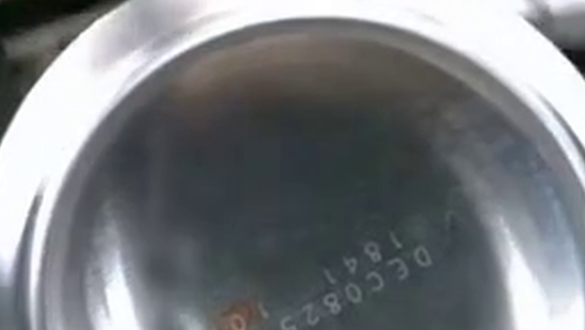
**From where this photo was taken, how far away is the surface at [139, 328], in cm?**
7.4 cm

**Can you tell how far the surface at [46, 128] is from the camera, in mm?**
70 mm

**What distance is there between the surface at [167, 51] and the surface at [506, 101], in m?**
0.032 m

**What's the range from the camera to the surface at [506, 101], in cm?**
7.1 cm

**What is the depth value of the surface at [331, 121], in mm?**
75 mm

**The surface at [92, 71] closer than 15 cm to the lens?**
yep

